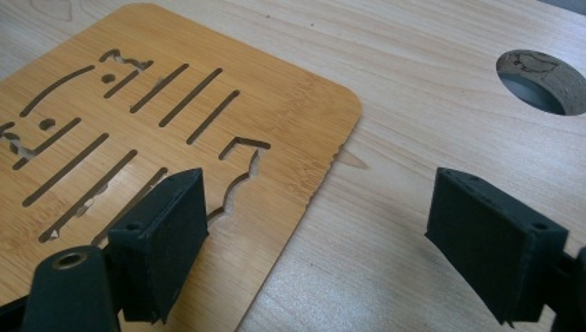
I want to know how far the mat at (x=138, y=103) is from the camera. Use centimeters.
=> 12.9 cm
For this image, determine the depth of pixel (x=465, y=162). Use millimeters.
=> 128 mm
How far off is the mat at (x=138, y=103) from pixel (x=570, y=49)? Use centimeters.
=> 23.9 cm
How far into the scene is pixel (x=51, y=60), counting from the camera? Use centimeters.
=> 14.0 cm
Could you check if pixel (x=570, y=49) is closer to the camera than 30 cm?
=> yes
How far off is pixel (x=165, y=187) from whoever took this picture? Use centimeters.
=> 7.6 cm
